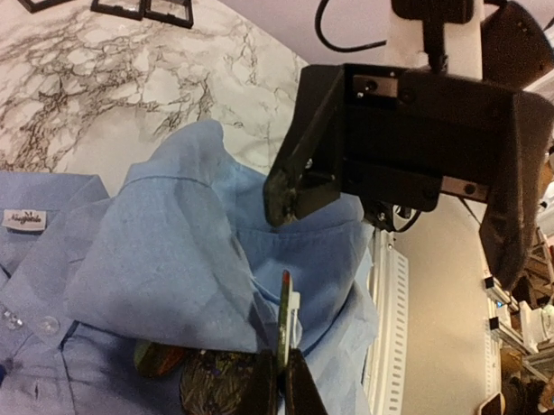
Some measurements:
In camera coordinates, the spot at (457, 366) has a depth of 16 in.
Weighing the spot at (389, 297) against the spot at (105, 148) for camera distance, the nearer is the spot at (105, 148).
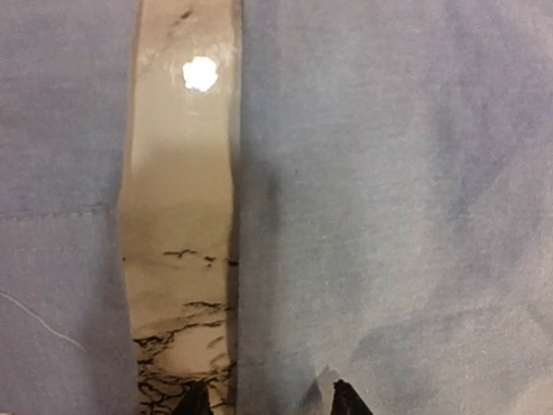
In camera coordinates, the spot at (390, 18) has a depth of 3 in.
